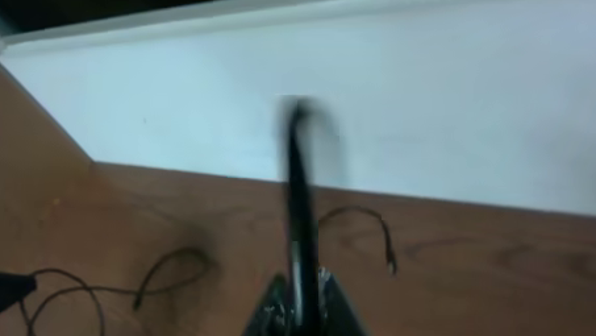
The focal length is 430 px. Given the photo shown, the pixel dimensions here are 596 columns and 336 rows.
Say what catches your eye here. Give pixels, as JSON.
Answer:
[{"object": "blurred cord", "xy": [298, 189]}]

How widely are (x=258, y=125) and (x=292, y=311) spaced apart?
2.307ft

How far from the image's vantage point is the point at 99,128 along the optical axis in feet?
3.39

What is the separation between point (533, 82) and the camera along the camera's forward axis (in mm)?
495

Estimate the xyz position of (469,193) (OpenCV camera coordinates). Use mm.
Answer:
(274, 40, 685)

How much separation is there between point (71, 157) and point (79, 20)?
15.02 inches

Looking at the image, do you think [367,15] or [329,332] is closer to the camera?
[329,332]

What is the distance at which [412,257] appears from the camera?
676 mm

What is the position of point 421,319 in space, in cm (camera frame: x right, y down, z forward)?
(17.5, 21.4, 60.7)

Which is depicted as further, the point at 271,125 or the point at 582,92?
the point at 271,125

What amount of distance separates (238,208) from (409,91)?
17.72 inches

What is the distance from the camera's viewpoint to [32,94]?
103.4 cm

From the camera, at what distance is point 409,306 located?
2.054 feet

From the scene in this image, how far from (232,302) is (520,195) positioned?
494mm

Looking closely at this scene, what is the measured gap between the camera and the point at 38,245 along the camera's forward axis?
1028 mm

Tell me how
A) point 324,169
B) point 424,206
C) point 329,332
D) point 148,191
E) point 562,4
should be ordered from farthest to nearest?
point 148,191 > point 324,169 > point 424,206 > point 562,4 > point 329,332

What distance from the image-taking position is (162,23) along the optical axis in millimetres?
670

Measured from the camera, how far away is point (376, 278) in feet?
2.21
